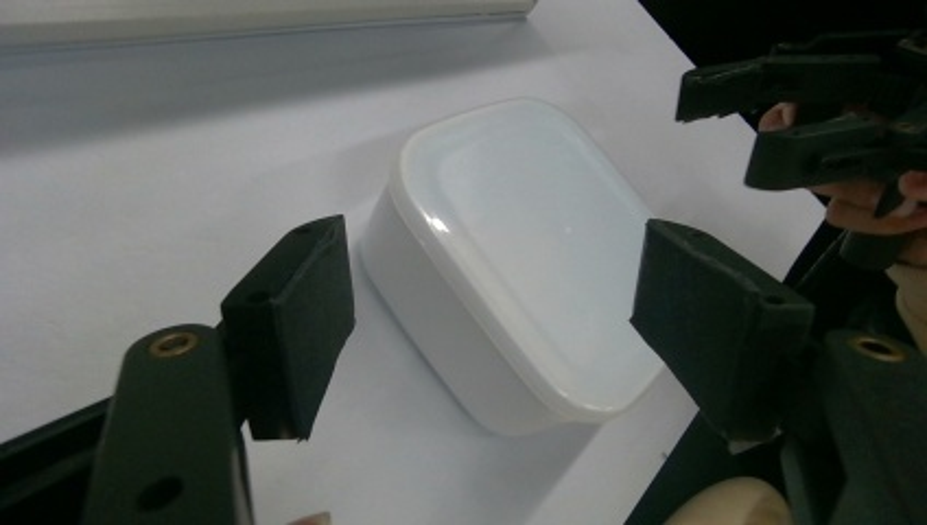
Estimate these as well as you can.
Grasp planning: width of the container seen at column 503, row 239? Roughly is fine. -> The container seen at column 503, row 239: about 12 cm.
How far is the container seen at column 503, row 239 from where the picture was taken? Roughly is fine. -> It's about 17 cm away.
